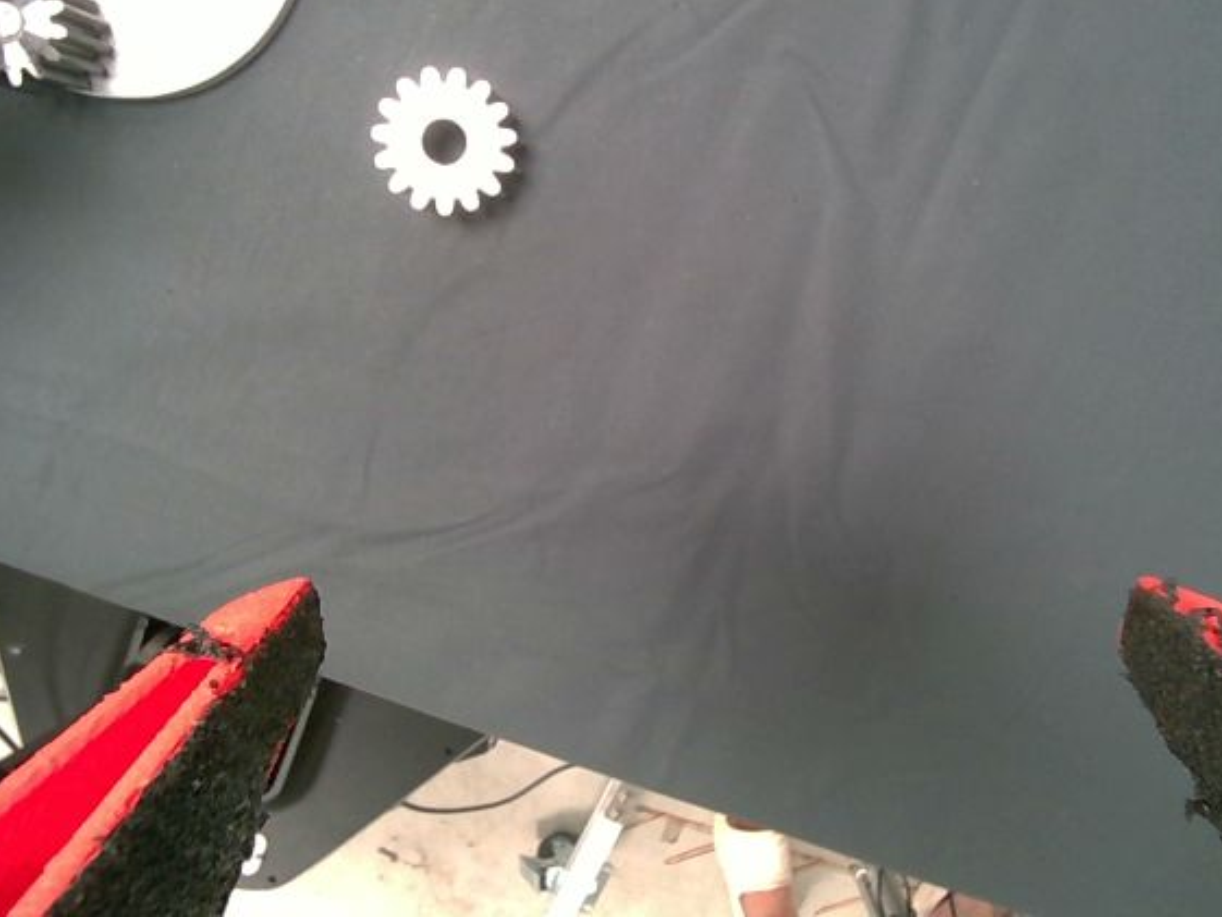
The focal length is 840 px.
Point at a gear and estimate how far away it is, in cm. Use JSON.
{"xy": [443, 138], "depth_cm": 31.7}
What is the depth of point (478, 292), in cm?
34.1
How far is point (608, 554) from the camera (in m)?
0.367
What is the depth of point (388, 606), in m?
0.364
